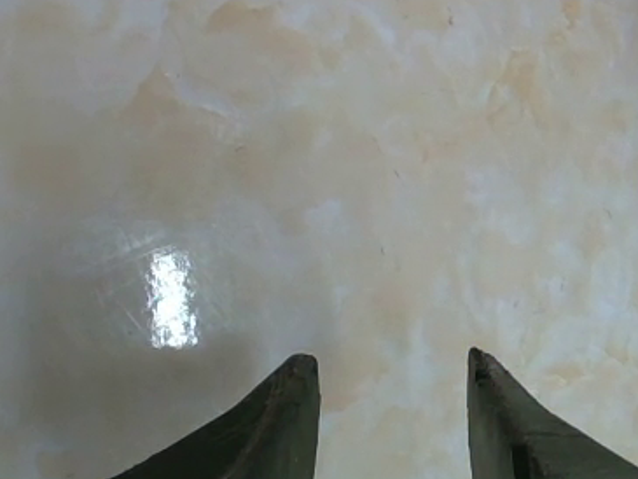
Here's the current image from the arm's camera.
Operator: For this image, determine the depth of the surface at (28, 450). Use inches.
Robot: approx. 5.7 in
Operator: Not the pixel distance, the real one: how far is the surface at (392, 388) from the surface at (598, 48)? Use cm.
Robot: approx. 17.7 cm
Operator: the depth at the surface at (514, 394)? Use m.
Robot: approx. 0.112 m
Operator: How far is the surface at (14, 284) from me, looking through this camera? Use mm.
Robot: approx. 146 mm
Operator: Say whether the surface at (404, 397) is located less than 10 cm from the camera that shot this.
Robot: no
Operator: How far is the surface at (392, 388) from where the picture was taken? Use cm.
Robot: approx. 20.0 cm
